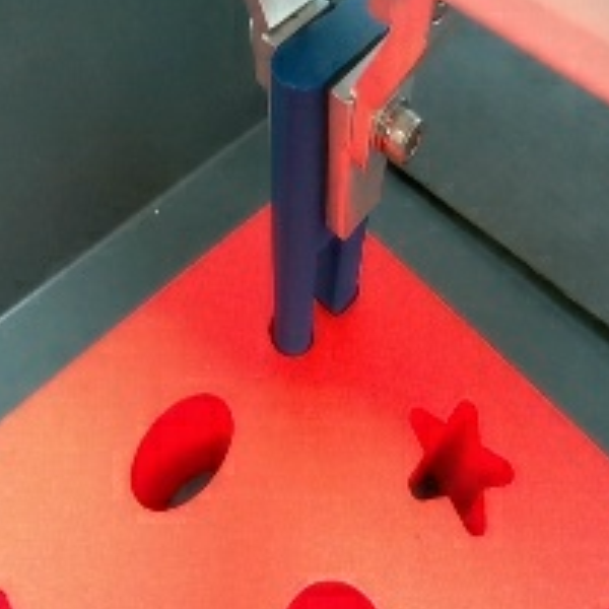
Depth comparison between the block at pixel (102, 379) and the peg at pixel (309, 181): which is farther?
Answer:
the block
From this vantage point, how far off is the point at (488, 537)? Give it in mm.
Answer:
155mm
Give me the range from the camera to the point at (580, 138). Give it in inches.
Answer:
10.2in
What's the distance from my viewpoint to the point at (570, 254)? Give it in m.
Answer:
0.262m
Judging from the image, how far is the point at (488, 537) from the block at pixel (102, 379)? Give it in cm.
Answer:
13.8cm
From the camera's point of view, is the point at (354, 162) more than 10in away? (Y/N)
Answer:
N
